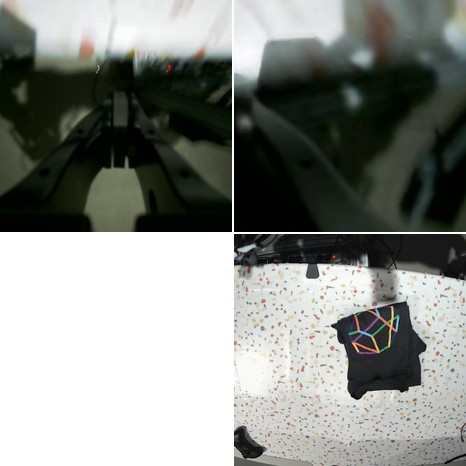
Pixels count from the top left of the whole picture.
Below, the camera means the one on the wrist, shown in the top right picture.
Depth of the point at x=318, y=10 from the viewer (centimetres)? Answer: 18.7
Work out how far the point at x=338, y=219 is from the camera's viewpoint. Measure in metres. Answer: 0.070
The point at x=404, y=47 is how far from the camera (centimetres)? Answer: 19.4
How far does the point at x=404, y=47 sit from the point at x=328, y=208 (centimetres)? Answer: 13.2
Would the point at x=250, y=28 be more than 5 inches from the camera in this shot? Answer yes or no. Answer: Yes.
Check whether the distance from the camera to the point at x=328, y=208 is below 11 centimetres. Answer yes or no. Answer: Yes.
